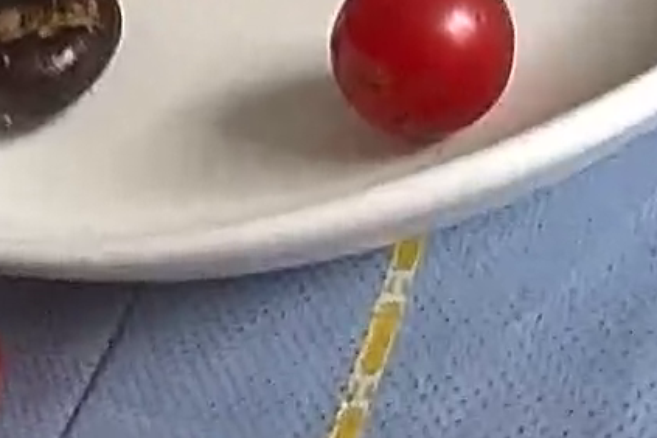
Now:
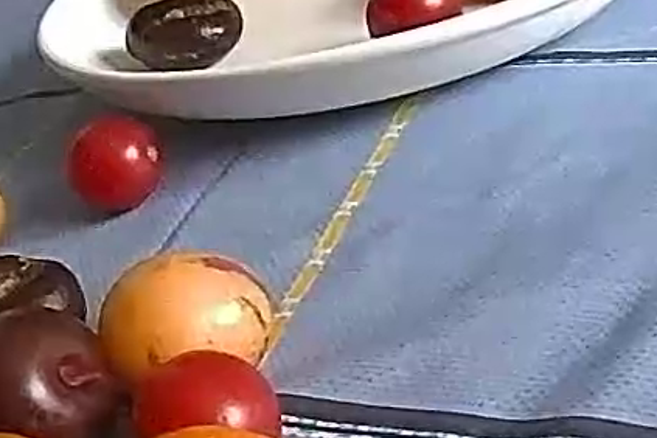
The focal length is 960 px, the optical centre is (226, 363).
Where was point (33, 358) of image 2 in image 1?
out of view
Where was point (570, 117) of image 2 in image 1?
out of view
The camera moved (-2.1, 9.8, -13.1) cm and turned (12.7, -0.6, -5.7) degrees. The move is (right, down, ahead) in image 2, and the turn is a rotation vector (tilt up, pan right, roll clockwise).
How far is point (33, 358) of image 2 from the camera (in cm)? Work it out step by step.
In image 1: out of view, so can't triangulate
Depth by eye ≈ 20.8 cm
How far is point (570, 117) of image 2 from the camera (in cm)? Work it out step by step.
In image 1: out of view, so can't triangulate
Depth by eye ≈ 26.7 cm
